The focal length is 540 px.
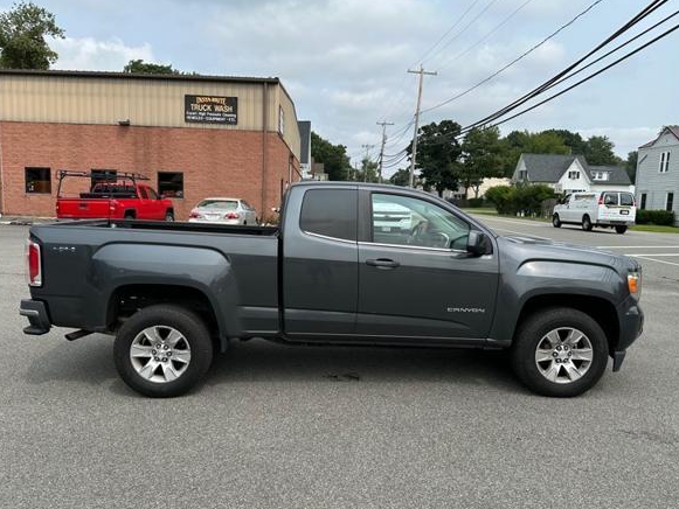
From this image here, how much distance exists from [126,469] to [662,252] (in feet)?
64.3

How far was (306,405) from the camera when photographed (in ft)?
14.3

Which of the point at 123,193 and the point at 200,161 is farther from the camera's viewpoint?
the point at 200,161

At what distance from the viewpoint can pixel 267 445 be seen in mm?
3649

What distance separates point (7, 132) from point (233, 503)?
26.8 m

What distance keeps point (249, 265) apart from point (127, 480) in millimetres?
1854

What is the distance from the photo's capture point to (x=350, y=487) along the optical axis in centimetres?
316

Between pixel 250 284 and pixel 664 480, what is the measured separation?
125 inches

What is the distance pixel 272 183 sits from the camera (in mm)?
25405

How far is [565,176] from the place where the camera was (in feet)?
254

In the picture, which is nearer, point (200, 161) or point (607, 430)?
point (607, 430)

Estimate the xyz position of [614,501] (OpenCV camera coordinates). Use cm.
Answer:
(158, 142, 311)

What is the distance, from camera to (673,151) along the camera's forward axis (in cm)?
4195

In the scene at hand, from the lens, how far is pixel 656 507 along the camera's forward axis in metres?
3.05

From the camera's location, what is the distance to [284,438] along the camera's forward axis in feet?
12.3

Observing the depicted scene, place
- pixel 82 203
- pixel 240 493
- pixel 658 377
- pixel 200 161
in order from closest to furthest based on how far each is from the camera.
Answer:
pixel 240 493, pixel 658 377, pixel 82 203, pixel 200 161

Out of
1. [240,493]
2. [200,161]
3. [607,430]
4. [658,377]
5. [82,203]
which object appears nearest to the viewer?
[240,493]

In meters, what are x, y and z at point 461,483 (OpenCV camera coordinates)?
(0.73, 1.39, 3.25)

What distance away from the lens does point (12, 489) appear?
301cm

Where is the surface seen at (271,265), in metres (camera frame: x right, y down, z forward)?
(-0.56, 0.09, 4.44)

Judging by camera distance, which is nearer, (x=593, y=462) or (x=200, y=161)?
(x=593, y=462)

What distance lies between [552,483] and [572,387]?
5.08ft

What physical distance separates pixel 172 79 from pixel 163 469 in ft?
78.1
